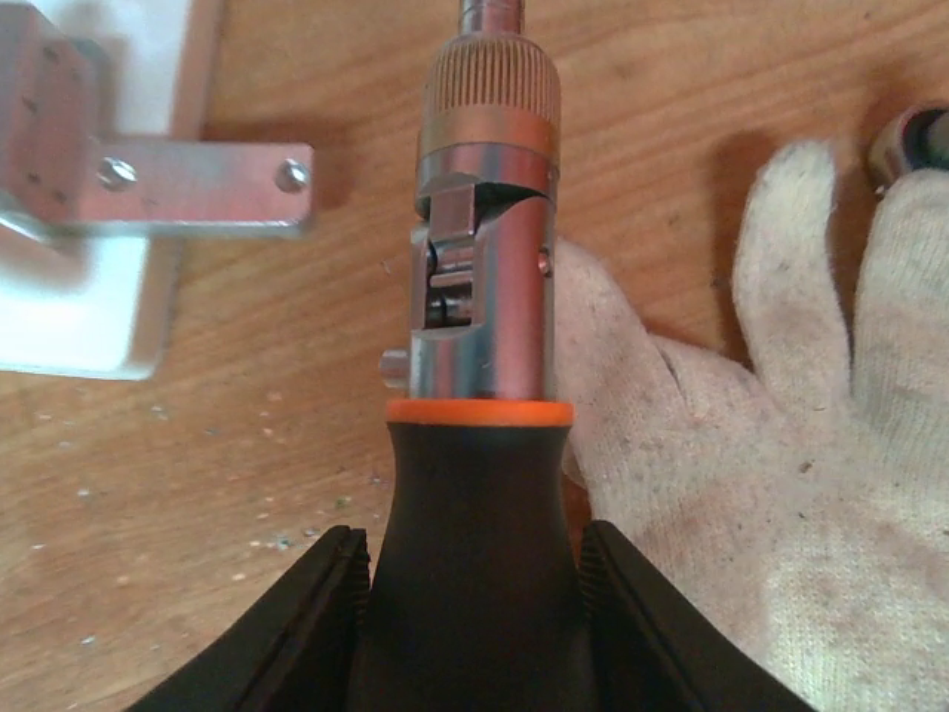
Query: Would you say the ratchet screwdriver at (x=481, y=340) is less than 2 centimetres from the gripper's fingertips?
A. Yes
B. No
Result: B. No
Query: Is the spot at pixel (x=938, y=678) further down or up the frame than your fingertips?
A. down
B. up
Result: A. down
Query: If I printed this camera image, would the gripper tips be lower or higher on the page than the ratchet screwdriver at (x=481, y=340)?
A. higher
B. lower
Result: B. lower
